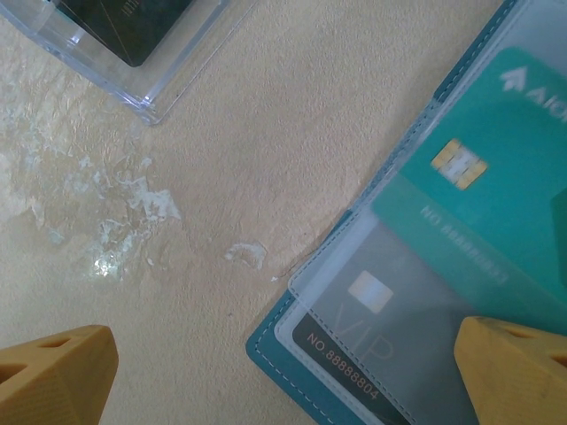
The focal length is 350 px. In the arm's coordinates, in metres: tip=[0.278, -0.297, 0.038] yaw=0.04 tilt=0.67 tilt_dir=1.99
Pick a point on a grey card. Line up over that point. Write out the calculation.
Grey card: pixel (372, 328)
Spot straight below the gripper: (297, 326)
Error right in the picture ≈ 0.024 m
Error up in the picture ≈ 0.001 m
Picture right, in the arm's axes = (cos(yaw), sin(yaw)) = (cos(0.04), sin(0.04)) = (0.999, 0.040)
Picture up, in the arm's axes = (-sin(yaw), cos(yaw)) = (-0.040, 0.999)
Move = error right · picture right + error up · picture up = 0.024 · (0.999, 0.040) + 0.001 · (-0.040, 0.999) = (0.024, 0.002) m
Target = tip + move = (0.278, -0.297) + (0.024, 0.002) = (0.302, -0.295) m
Length of the move = √(0.024² + 0.002²) = 0.024 m
Lined up before moving (within 0.02 m)? 0.024 ≥ 0.02, so no
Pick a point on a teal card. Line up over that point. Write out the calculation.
Teal card: pixel (496, 176)
Spot straight below the gripper: (297, 326)
Error right in the picture ≈ 0.057 m
Error up in the picture ≈ 0.042 m
Picture right, in the arm's axes = (cos(yaw), sin(yaw)) = (cos(0.04), sin(0.04)) = (0.999, 0.040)
Picture up, in the arm's axes = (-sin(yaw), cos(yaw)) = (-0.040, 0.999)
Move = error right · picture right + error up · picture up = 0.057 · (0.999, 0.040) + 0.042 · (-0.040, 0.999) = (0.055, 0.044) m
Target = tip + move = (0.278, -0.297) + (0.055, 0.044) = (0.333, -0.253) m
Length of the move = √(0.055² + 0.044²) = 0.070 m
Lined up before moving (within 0.02 m)? 0.070 ≥ 0.02, so no
